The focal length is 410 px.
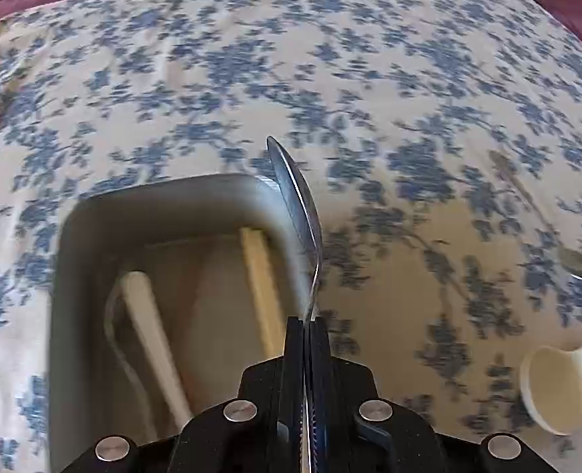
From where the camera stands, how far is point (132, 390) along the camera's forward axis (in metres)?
0.199

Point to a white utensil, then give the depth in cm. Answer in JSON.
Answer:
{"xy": [155, 328], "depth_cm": 20.2}

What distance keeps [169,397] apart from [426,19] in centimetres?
51.2

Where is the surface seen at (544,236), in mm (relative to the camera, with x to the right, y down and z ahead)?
(189, 1, 265)

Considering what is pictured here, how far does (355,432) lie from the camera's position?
0.076 metres

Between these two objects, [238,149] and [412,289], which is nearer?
[412,289]

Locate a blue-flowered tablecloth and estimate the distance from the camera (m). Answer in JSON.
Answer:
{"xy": [188, 74], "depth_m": 0.364}

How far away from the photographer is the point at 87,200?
0.202 m

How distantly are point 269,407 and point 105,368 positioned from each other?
0.522ft

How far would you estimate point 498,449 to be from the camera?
63mm

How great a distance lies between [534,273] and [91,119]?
1.238 ft

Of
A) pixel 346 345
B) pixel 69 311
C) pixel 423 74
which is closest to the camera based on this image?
pixel 69 311

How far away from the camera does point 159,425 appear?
189 millimetres

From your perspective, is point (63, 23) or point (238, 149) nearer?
point (238, 149)

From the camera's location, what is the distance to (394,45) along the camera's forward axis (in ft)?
1.344

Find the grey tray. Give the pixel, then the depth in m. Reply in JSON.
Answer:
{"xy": [68, 254], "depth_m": 0.192}

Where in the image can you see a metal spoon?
[298,201]

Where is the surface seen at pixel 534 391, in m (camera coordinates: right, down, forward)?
(0.128, 0.084, 0.180)

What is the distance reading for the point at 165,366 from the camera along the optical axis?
0.194 m

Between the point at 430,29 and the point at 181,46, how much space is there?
30.1 centimetres

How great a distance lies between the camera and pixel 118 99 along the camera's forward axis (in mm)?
341
